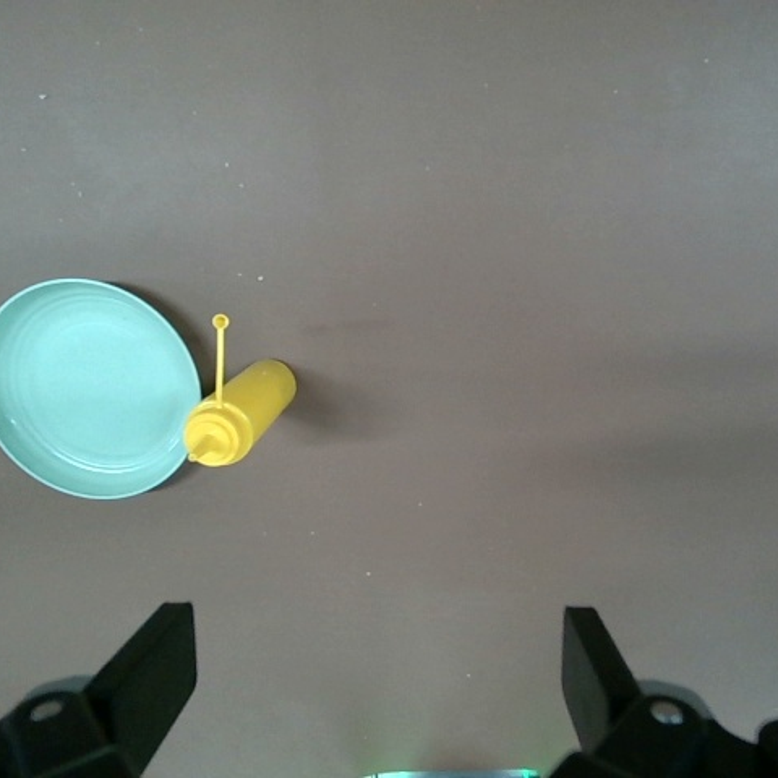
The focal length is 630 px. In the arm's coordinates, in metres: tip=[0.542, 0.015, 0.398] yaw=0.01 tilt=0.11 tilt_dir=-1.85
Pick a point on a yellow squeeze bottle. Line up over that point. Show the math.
Yellow squeeze bottle: at (234, 417)
Spot straight below the gripper: (424, 359)
Offset right in the image ≈ -0.124 m
Offset up in the image ≈ -0.015 m
Image right, in the arm's axes = (cos(yaw), sin(yaw)) = (cos(0.01), sin(0.01)) = (1.000, 0.010)
Image up, in the arm's axes = (-sin(yaw), cos(yaw)) = (-0.010, 1.000)
Move = offset right × image right + offset up × image up = -0.124 × (1.000, 0.010) + (-0.015) × (-0.010, 1.000) = (-0.124, -0.016) m
Goal = tip + move = (0.542, 0.015) + (-0.124, -0.016) = (0.418, -0.001) m
Distance to move = √((-0.124)² + (-0.016)²) = 0.125 m
Lined up before moving (within 0.02 m)? 0.125 ≥ 0.02, so no
